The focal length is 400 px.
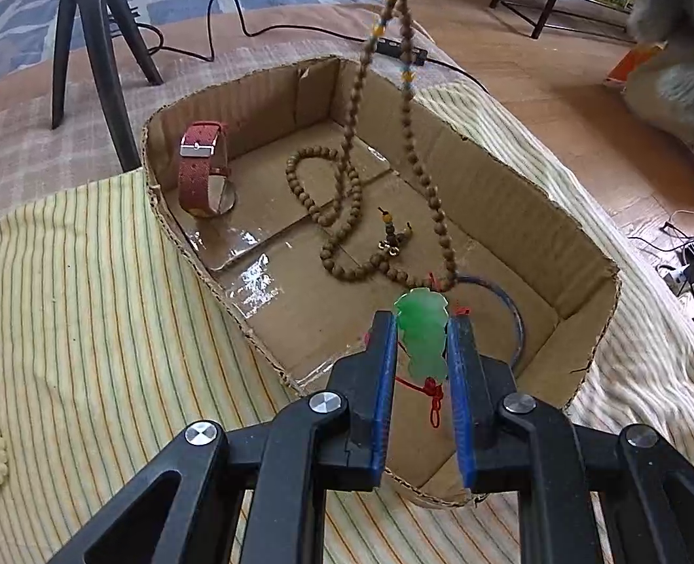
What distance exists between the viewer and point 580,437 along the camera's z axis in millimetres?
64

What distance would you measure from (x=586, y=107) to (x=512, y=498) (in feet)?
4.48

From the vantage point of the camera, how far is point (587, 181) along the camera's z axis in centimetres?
88.1

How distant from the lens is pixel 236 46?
1.247ft

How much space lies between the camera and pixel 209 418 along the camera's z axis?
0.636 feet

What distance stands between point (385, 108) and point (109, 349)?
245 mm

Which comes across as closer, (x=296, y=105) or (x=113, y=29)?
(x=296, y=105)

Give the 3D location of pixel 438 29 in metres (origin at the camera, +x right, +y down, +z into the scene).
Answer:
(0.310, -0.915, 1.237)

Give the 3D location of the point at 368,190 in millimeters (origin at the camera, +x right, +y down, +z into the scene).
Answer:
(15, -64, 280)

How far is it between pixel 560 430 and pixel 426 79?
410 millimetres

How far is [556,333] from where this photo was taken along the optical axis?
0.760ft

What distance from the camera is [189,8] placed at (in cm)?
45.9

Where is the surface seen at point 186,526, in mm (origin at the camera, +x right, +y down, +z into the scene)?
(-26, 38, 50)

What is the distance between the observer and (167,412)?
0.627 feet

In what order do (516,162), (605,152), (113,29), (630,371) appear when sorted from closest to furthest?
(630,371) → (516,162) → (113,29) → (605,152)

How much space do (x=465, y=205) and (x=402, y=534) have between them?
20.9 centimetres

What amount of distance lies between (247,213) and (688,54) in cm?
24.5

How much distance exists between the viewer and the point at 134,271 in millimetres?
228

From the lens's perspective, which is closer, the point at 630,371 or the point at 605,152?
the point at 630,371

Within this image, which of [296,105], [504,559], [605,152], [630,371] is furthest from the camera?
[605,152]

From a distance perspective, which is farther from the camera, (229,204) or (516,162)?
(516,162)

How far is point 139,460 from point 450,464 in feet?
0.52

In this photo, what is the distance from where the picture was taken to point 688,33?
2.22 inches
